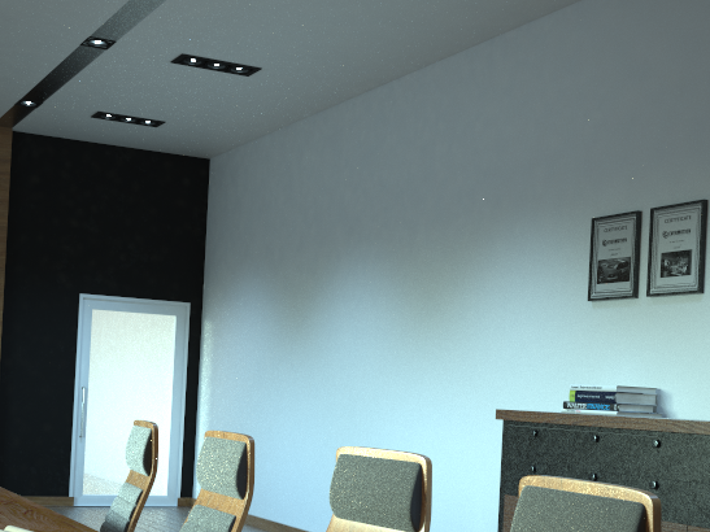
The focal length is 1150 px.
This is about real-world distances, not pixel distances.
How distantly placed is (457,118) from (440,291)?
1211 mm

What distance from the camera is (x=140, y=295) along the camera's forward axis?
11845mm

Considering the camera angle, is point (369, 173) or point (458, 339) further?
point (369, 173)

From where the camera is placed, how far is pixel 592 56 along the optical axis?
7085mm

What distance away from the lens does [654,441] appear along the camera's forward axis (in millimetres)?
5217

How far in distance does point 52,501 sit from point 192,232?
3163 millimetres

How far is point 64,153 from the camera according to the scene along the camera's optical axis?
1157 cm

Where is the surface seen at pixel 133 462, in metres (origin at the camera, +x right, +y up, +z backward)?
(-0.89, -0.78, -4.50)

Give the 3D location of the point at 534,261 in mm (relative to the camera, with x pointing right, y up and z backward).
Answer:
(1116, 21, -7346)

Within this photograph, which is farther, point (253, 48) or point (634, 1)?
point (253, 48)

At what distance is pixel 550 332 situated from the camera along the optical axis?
7123mm

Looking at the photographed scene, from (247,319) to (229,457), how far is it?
7.45m

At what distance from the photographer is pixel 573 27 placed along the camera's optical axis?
727 cm

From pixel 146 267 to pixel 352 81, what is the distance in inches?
148

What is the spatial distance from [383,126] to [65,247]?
400 cm

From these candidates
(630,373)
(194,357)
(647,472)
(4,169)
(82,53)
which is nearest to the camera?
(647,472)

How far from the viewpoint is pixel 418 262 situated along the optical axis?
27.9ft

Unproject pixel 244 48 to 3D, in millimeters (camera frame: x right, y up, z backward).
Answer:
(-797, 1550, -8399)

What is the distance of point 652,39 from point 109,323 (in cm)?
677

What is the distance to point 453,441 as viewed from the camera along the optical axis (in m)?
7.89

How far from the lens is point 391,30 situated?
7.90m

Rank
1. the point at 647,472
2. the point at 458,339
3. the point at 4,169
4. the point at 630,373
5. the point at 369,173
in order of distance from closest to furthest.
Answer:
the point at 647,472 < the point at 630,373 < the point at 458,339 < the point at 369,173 < the point at 4,169

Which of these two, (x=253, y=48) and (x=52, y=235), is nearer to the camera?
(x=253, y=48)
